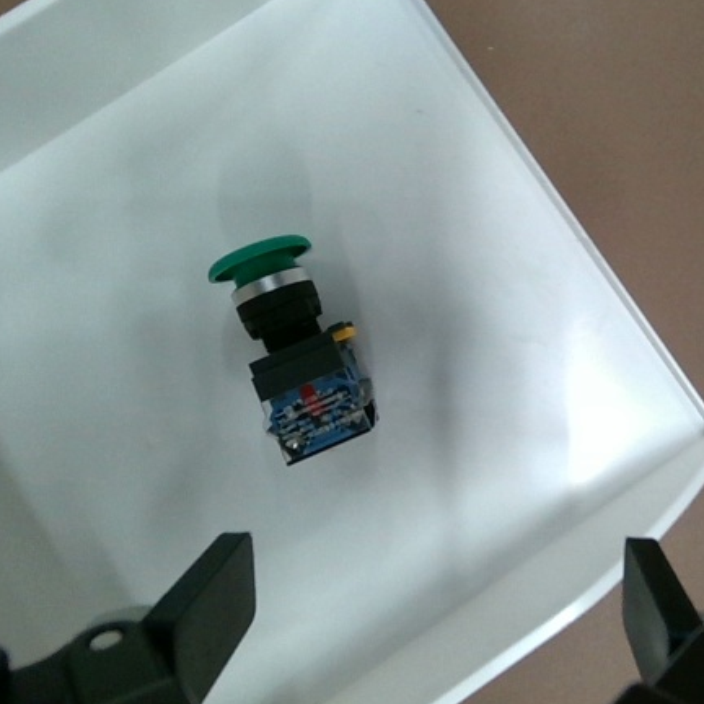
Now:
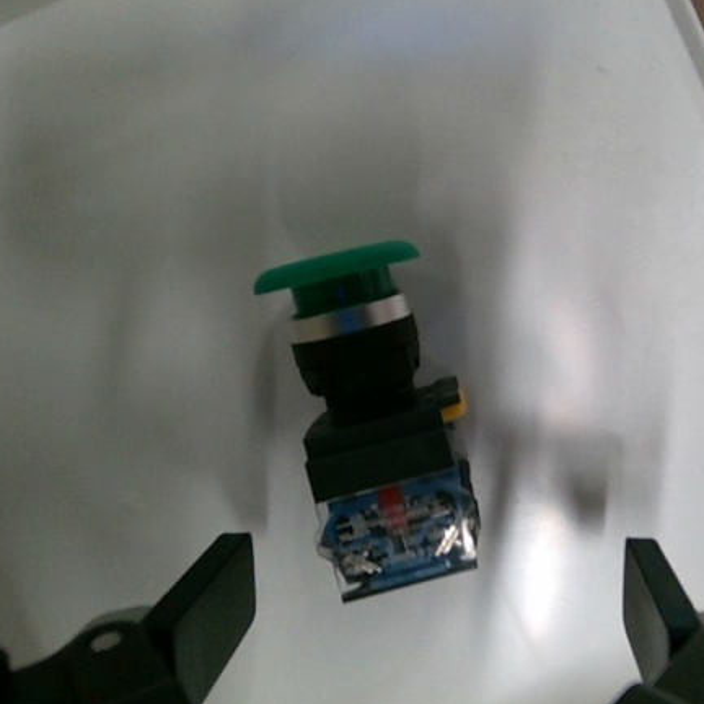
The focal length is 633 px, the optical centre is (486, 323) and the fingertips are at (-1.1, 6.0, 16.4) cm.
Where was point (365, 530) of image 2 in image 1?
[295, 416]
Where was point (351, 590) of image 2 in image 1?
[291, 457]
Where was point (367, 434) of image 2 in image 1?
[287, 354]
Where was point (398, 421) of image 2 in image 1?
[306, 343]
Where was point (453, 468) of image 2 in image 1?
[344, 368]
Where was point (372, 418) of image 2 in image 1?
[290, 344]
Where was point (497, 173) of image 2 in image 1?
[361, 185]
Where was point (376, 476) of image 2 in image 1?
[296, 380]
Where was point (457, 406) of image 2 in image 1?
[345, 330]
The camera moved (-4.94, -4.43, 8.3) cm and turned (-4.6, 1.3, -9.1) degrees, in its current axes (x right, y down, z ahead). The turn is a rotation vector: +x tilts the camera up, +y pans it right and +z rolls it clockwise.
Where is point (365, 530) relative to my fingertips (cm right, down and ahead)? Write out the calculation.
In image 1: (295, 416)
Lens distortion: small
Corrected for the turn = (295, 416) rotated by (4.6, -1.3, 9.1) degrees = (272, 333)
Disparity in y = 333 - 530 = -197 px
Pixels from centre = 333 - 323 = 10 px
Depth = (focal length * move down - pixels from centre * move ahead) / disparity = (633 * (-4.43) - 10 * 8.3) / (-197) = (-2804.19 - 83) / (-197) = -2887.19 / (-197) = 14.7 cm
Right of the camera = (x - centre x) * depth / focal length = (365 - 486) * 14.7 / 633 = -2.8 cm
Down from the camera = (y - centre y) * depth / focal length = (530 - 323) * 14.7 / 633 = 4.8 cm
From the fingertips = (right, down, depth) - fingertips = (-2.8, 4.8, 14.7) - (-1.1, 6.0, 16.4) = (-1.7, -1.2, -1.7) cm
Is that point where the fingertips would close? maybe
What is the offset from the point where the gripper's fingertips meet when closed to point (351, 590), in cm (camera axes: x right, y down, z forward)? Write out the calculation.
In image 1: (291, 457)
Lens distortion: small
Corrected for the turn = (291, 457) rotated by (4.6, -1.3, 9.1) degrees = (263, 372)
Disparity in y = 372 - 590 = -218 px
Pixels from centre = 372 - 323 = 49 px
Depth = (focal length * move down - pixels from centre * move ahead) / disparity = (633 * (-4.43) - 49 * 8.3) / (-218) = (-2804.19 - 406.7) / (-218) = -3210.89 / (-218) = 14.7 cm
Right of the camera = (x - centre x) * depth / focal length = (351 - 486) * 14.7 / 633 = -3.1 cm
Down from the camera = (y - centre y) * depth / focal length = (590 - 323) * 14.7 / 633 = 6.2 cm
From the fingertips = (right, down, depth) - fingertips = (-3.1, 6.2, 14.7) - (-1.1, 6.0, 16.4) = (-2.0, 0.2, -1.7) cm
Is that point where the fingertips would close? maybe
